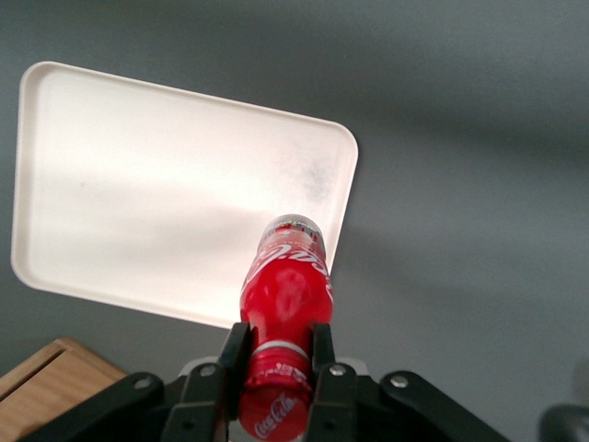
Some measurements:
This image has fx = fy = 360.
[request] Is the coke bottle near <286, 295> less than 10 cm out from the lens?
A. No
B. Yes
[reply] A
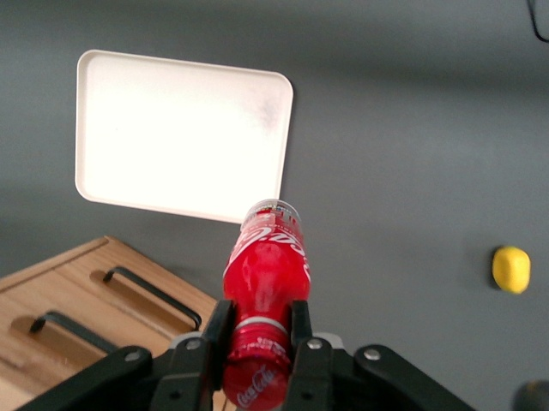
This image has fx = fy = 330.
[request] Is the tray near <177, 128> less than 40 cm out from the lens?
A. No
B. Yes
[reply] A
